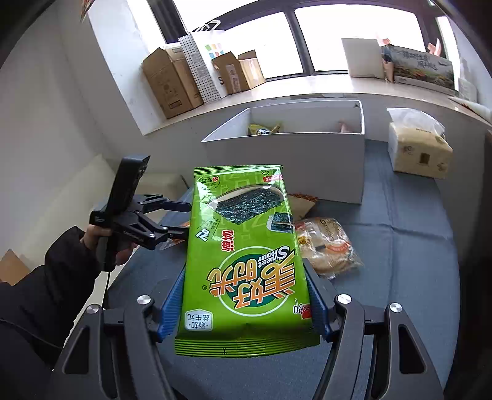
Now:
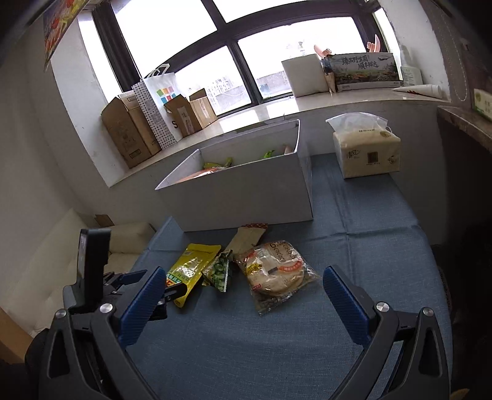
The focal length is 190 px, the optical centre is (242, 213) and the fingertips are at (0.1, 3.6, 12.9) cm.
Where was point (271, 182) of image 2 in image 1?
[332, 157]
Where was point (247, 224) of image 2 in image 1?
[295, 193]
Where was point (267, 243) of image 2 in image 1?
[317, 218]
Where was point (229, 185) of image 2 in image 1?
[286, 150]
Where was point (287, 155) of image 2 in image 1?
[352, 135]
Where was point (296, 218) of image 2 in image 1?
[345, 199]
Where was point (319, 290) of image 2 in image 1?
[361, 277]
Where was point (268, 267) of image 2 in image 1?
[316, 243]
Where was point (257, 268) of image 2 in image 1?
[305, 242]
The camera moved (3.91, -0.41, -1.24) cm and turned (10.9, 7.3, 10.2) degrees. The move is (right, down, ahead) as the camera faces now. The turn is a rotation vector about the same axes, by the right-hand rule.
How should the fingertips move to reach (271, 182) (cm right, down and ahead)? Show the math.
Same point in image 1: (332, 157)
Lens distortion: too large to triangulate
Estimated depth: about 27.1 cm
Right of the camera: about 4.3 cm
Down from the camera: about -4.5 cm
Offset = (right, down, depth) - fingertips = (4.3, -4.5, 27.1) - (0.1, 3.6, 12.9) = (4.2, -8.1, 14.2) cm
Would closing now pinch that exact spot? no
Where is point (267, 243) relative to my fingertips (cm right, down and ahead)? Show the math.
Same point in image 1: (317, 218)
Lens distortion: too large to triangulate
Estimated depth: about 26.2 cm
Right of the camera: about 3.5 cm
Down from the camera: about 4.3 cm
Offset = (right, down, depth) - fingertips = (3.5, 4.3, 26.2) - (0.1, 3.6, 12.9) = (3.4, 0.7, 13.3) cm
Would closing now pinch that exact spot? no
